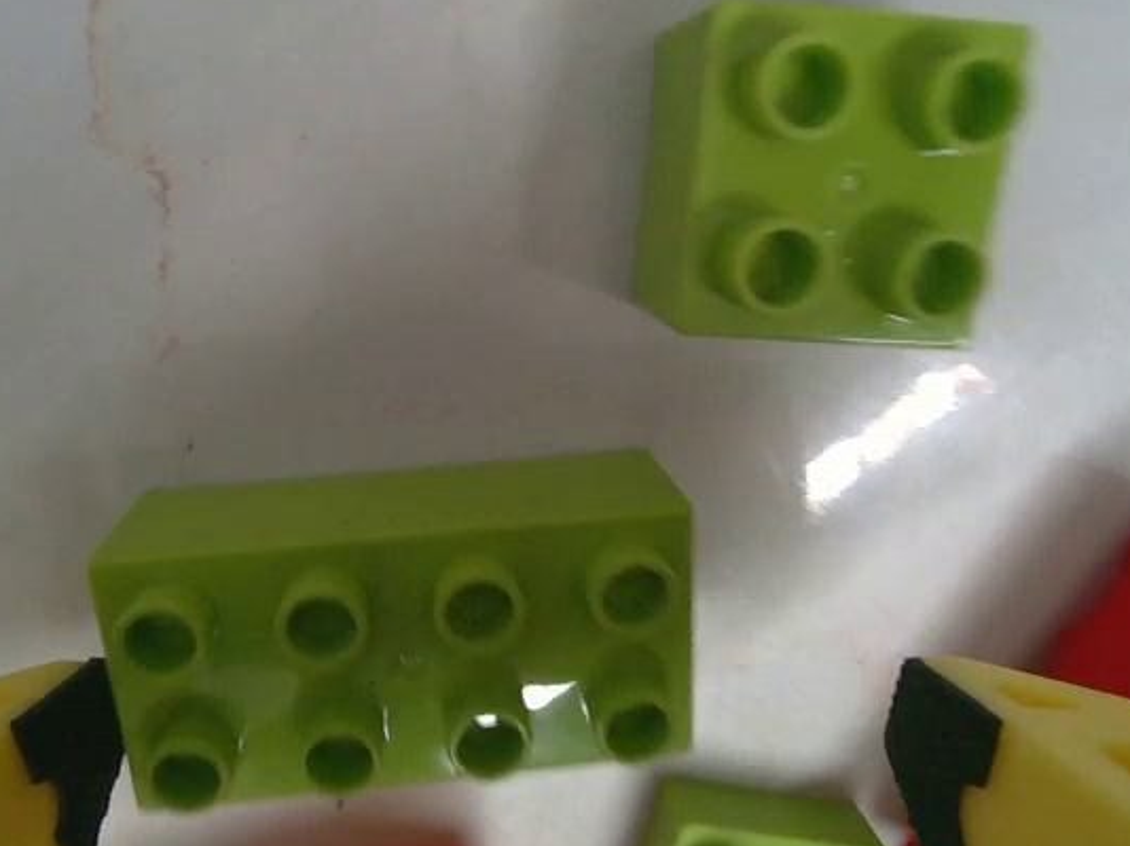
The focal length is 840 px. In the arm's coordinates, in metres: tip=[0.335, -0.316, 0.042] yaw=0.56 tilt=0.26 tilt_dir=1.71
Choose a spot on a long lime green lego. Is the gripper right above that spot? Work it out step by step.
Long lime green lego: at (396, 627)
Where the gripper would land: (499, 701)
Error right in the image ≈ -0.011 m
Error up in the image ≈ 0.011 m
Image right, in the arm's axes = (cos(yaw), sin(yaw)) = (cos(0.56), sin(0.56)) = (0.847, 0.531)
Image up, in the arm's axes = (-sin(yaw), cos(yaw)) = (-0.531, 0.847)
Move = error right * image right + error up * image up = -0.011 * (0.847, 0.531) + 0.011 * (-0.531, 0.847) = (-0.015, 0.003) m
New position = tip + move = (0.335, -0.316) + (-0.015, 0.003) = (0.320, -0.313) m
Length of the move = sqrt((-0.015)^2 + 0.003^2) = 0.015 m
Lined up (within 0.02 m)? 0.015 < 0.02, so yes
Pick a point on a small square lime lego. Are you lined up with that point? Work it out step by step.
Small square lime lego: at (839, 172)
Where the gripper would land: (499, 701)
Error right in the image ≈ 0.033 m
Error up in the image ≈ 0.057 m
Image right, in the arm's axes = (cos(yaw), sin(yaw)) = (cos(0.56), sin(0.56)) = (0.847, 0.531)
Image up, in the arm's axes = (-sin(yaw), cos(yaw)) = (-0.531, 0.847)
Move = error right * image right + error up * image up = 0.033 * (0.847, 0.531) + 0.057 * (-0.531, 0.847) = (-0.002, 0.066) m
New position = tip + move = (0.335, -0.316) + (-0.002, 0.066) = (0.333, -0.250) m
Length of the move = sqrt((-0.002)^2 + 0.066^2) = 0.066 m
Lined up (within 0.02 m)? 0.066 >= 0.02, so no
